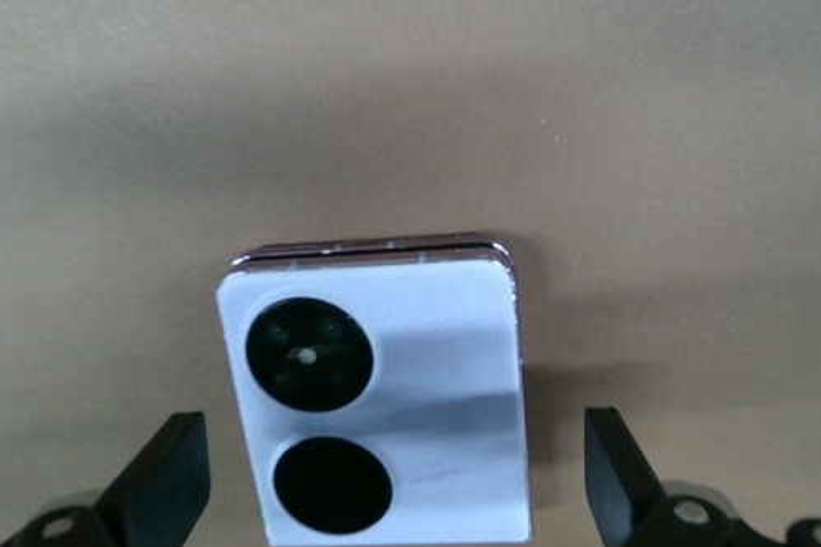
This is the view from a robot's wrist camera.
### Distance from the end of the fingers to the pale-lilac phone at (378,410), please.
The gap is 1.0 cm.

